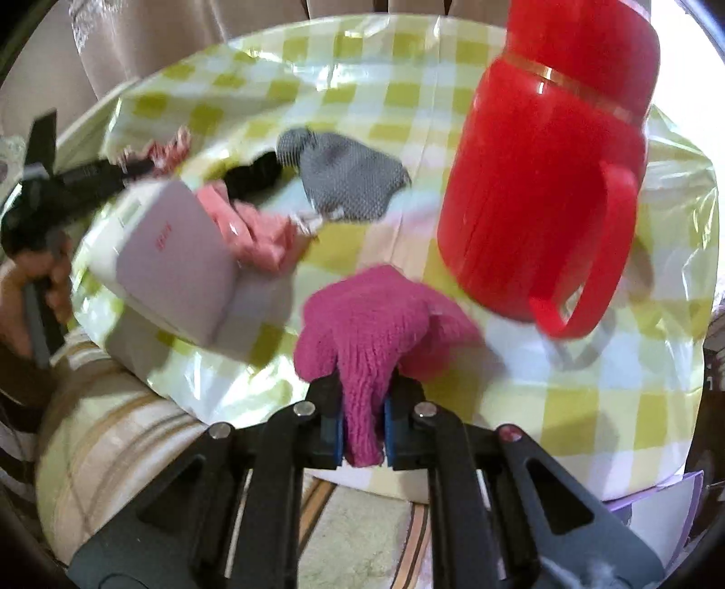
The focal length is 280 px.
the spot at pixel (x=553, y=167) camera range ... 99 mm
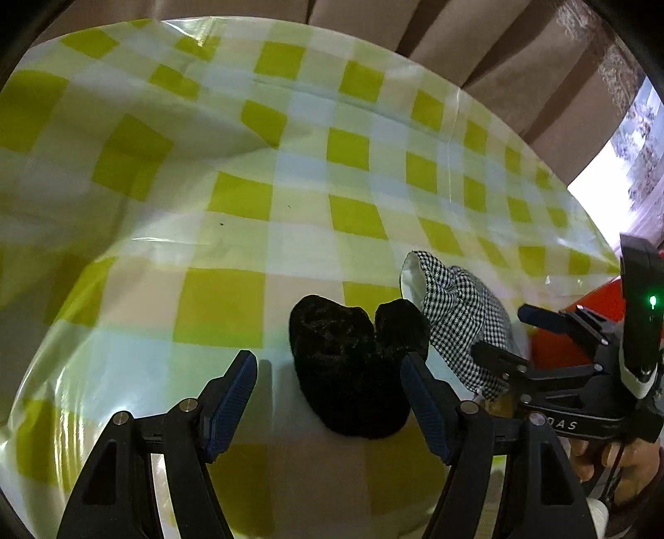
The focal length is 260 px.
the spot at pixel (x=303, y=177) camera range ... 249 mm
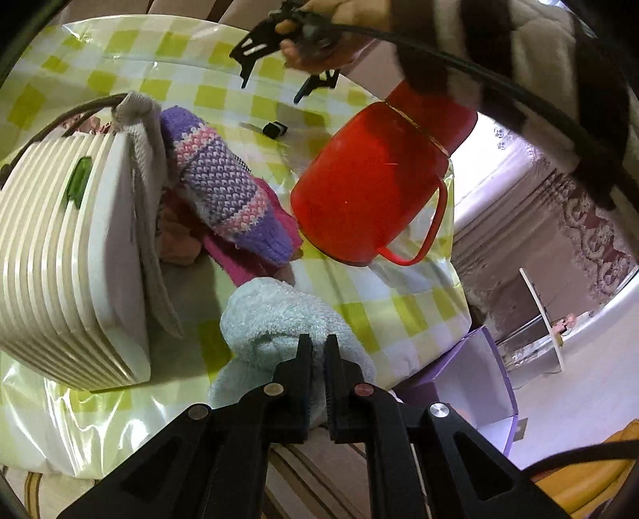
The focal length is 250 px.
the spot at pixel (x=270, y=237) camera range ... 152 mm
